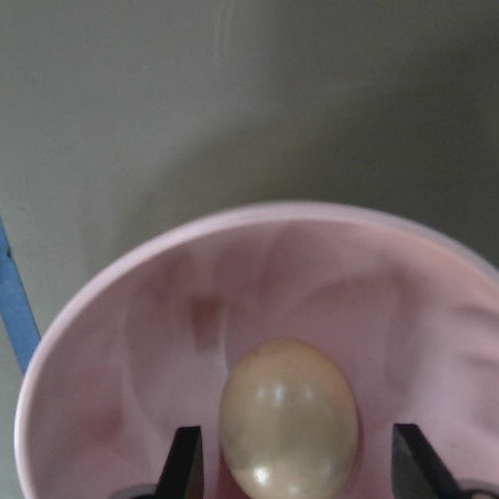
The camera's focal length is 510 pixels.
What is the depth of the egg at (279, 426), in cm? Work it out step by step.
True span: about 4.0 cm
Opposite edges: (220, 426), (357, 426)
Span in pixels = 357 - 220 = 137 px
Depth = focal length * true span / span in pixels = 510 * 4.0 / 137 = 14.9 cm
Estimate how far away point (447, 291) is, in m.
0.135
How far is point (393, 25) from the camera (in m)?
0.143
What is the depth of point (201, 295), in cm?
15.8
